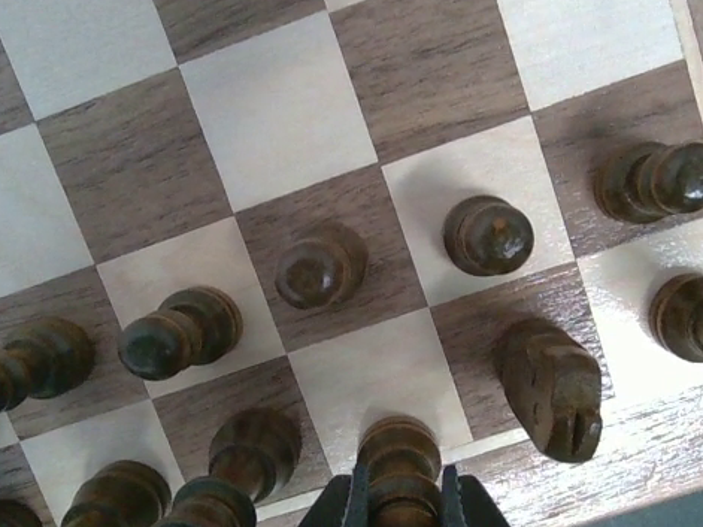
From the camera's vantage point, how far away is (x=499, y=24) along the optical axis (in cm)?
11.1

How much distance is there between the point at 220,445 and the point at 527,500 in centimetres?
6.4

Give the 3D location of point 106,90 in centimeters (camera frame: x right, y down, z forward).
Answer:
(-4.7, -3.3, 12.0)

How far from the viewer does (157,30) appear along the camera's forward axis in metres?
0.12

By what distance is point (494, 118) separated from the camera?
0.11 metres

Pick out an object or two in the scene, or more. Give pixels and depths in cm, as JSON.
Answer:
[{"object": "knight", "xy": [551, 387], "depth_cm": 8.2}]

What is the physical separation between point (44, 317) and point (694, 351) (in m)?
0.13

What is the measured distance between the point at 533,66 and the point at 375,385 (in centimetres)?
7.0

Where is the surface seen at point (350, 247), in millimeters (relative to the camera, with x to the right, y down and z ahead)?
(0, -3, 110)

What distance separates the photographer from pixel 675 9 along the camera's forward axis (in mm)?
107

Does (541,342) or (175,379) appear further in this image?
(175,379)

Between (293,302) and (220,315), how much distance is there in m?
0.03

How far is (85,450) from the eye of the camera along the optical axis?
0.13 m

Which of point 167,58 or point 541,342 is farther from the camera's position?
point 167,58

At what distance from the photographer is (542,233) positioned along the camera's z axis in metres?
0.11

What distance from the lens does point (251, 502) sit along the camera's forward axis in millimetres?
94

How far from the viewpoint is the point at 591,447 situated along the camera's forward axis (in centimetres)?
7.8

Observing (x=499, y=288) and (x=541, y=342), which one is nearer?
(x=541, y=342)
